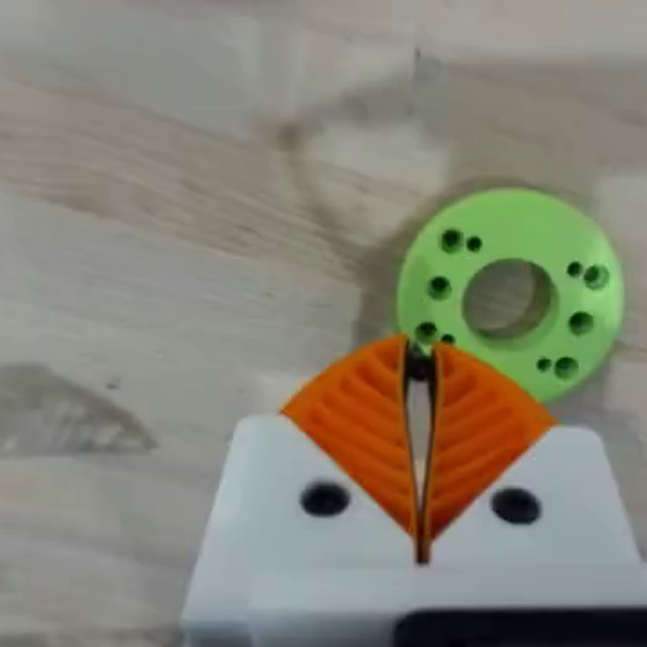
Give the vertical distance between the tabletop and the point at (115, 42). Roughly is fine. 0.00 m
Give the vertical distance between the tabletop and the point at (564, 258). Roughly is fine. 0.02 m
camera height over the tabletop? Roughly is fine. 0.27 m
